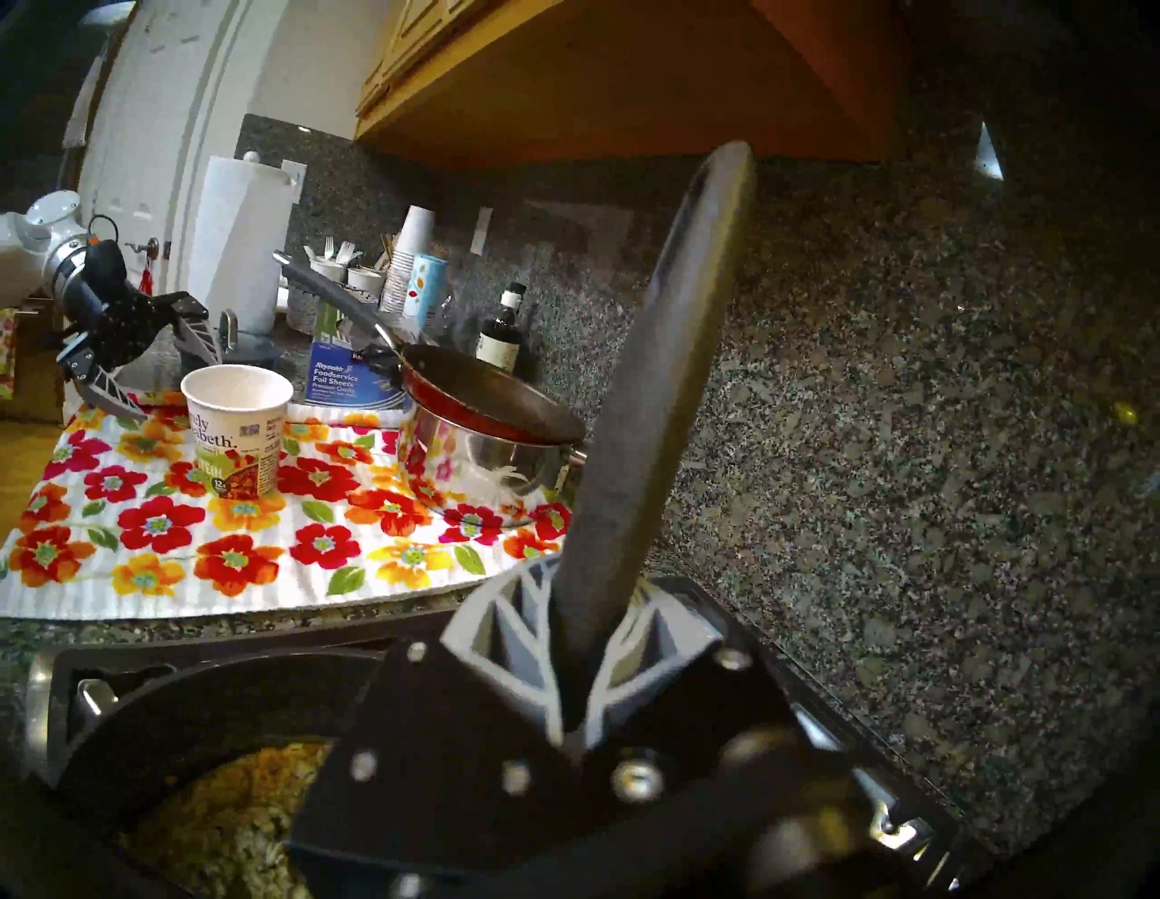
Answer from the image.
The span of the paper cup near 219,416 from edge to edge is 7 cm.
